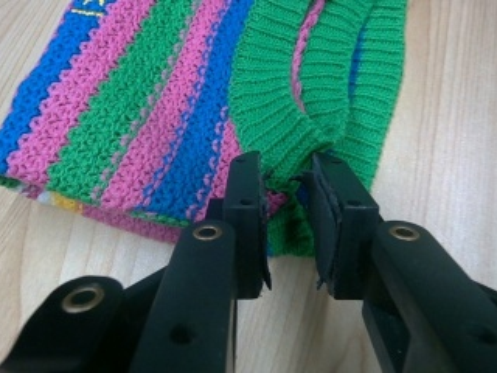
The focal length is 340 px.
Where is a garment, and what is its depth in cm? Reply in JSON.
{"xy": [173, 84], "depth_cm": 12.0}
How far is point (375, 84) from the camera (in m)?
0.130
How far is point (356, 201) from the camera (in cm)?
7.6
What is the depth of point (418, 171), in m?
0.117
